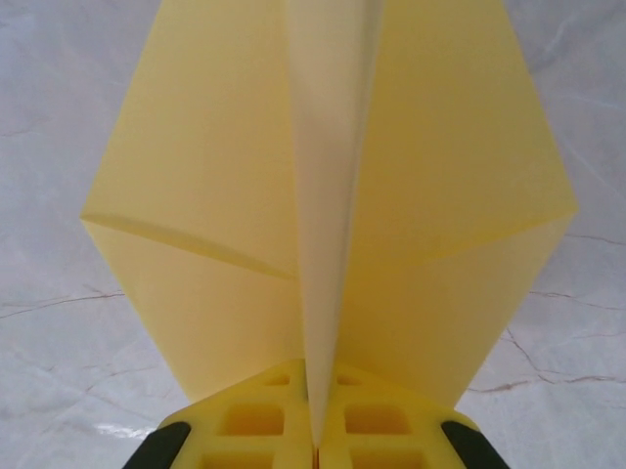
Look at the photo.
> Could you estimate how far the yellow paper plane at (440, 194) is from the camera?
8.9 centimetres
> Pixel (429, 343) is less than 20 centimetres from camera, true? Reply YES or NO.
YES
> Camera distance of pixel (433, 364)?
9.4 centimetres
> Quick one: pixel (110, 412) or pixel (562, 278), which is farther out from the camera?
pixel (110, 412)
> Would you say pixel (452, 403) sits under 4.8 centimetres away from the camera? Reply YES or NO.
NO
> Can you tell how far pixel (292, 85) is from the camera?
9.4 centimetres
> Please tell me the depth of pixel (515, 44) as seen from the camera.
8.8 centimetres
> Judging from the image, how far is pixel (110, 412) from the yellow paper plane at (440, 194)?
13.3 centimetres
